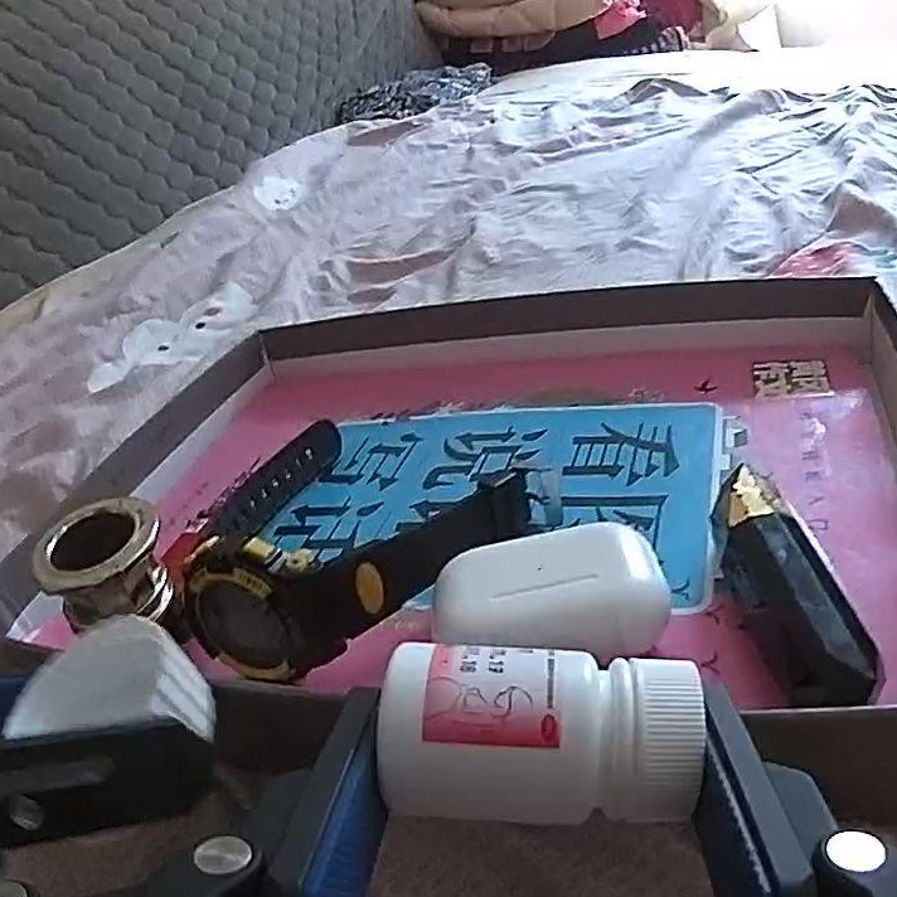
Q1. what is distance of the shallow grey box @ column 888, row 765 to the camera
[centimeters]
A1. Roughly 13.2 centimeters.

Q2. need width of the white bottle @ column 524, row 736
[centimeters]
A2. Around 2.5 centimeters across.

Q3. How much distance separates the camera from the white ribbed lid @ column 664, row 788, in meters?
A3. Somewhere near 0.101 meters.

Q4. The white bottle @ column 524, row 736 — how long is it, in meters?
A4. 0.046 meters end to end.

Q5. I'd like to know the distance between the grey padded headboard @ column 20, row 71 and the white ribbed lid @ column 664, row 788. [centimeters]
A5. My estimate is 109.2 centimeters.

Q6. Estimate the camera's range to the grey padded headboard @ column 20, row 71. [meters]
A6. 0.707 meters, roughly.

